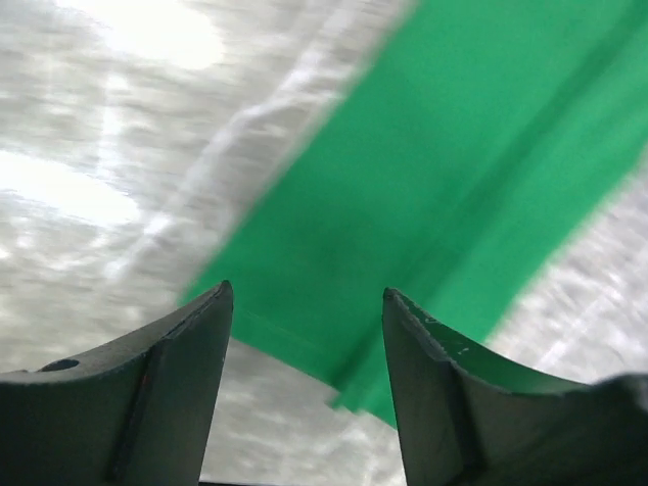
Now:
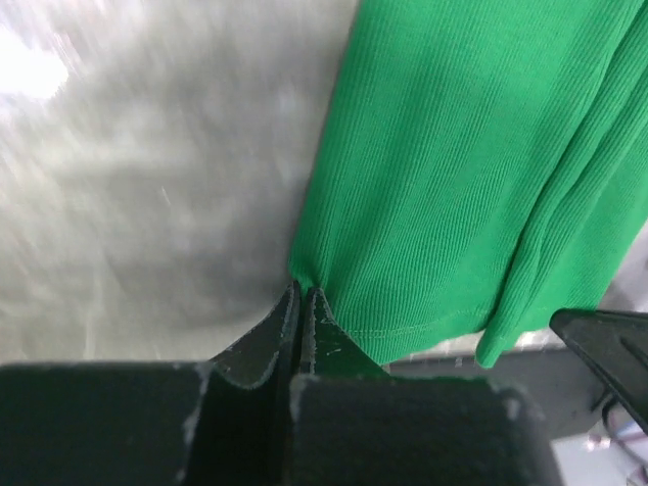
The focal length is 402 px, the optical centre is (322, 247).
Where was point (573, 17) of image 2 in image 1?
[452, 294]
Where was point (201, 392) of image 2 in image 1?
on the gripper
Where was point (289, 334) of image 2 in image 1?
on the gripper
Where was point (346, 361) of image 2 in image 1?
on the gripper
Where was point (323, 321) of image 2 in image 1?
on the gripper
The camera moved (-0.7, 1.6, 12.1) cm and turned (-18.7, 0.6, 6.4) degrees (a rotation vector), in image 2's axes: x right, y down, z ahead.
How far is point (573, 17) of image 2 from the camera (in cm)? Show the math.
Same point in image 1: (452, 294)
Lens distortion: small
Without the rotation = (452, 294) rotated by (18.7, -0.6, -6.4) degrees = (447, 147)
Disparity in y = 147 - 17 = 130 px
Pixels from centre = 147 - 247 = -100 px
Depth = (focal length * move down - pixels from centre * move ahead) / disparity = (402 * 1.6 - (-100) * 12.1) / 130 = (643.2 - (-1210)) / 130 = 1853.2 / 130 = 14.3 cm
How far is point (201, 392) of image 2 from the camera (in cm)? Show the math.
Same point in image 1: it moves with the camera, so can't triangulate
Estimated depth: about 3.6 cm
